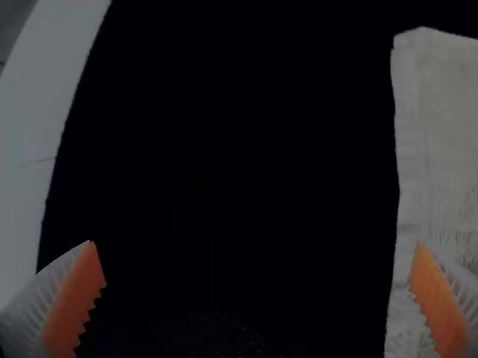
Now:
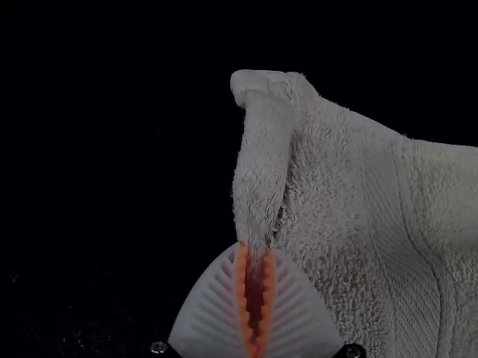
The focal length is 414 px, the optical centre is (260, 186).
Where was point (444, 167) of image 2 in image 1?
out of view
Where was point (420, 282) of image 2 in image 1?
out of view
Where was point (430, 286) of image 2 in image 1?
out of view
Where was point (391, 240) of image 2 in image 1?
out of view
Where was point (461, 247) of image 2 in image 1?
out of view
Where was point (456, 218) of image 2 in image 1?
out of view
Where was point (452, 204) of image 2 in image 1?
out of view
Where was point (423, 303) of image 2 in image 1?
out of view
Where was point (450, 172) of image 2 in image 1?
out of view
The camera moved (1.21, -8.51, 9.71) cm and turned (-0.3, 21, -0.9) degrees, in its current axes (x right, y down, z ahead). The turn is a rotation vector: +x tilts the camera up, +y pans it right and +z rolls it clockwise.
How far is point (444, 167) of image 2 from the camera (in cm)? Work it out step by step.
Match in image 1: out of view, so can't triangulate
Depth ≈ 15.4 cm
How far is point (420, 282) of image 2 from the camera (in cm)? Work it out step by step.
Match in image 1: out of view, so can't triangulate
Depth ≈ 14.5 cm
